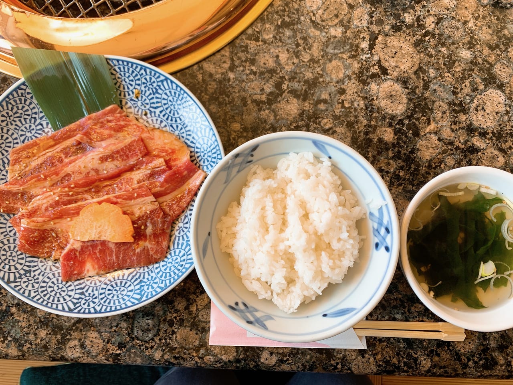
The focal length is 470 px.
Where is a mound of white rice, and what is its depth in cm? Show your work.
Position in the image: (291, 231)
Edge pixels: (269, 298), (315, 159)
Apparent span = √((315 − 269)² + (298 − 159)²) = 146 px
Real span ≈ 10.8 cm
Distance from the camera = focal length × real span / apparent span = 470 × 10.8 / 146 = 34.8 cm
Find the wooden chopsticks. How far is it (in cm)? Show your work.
Position in the image: (410, 329)
Edge pixels: (353, 327), (463, 333)
Apparent span = √((463 − 353)² + (333 − 327)²) = 110 px
Real span ≈ 9.1 cm
Distance from the camera = focal length × real span / apparent span = 470 × 9.1 / 110 = 38.9 cm
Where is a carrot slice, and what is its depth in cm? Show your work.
Position in the image: (102, 223)
Edge pixels: (72, 223), (133, 226)
Apparent span = √((133 − 72)² + (226 − 223)²) = 61 px
Real span ≈ 5.1 cm
Distance from the camera = focal length × real span / apparent span = 470 × 5.1 / 61 = 39.3 cm
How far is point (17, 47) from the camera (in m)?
0.395
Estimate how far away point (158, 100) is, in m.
0.407
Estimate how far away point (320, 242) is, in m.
0.344
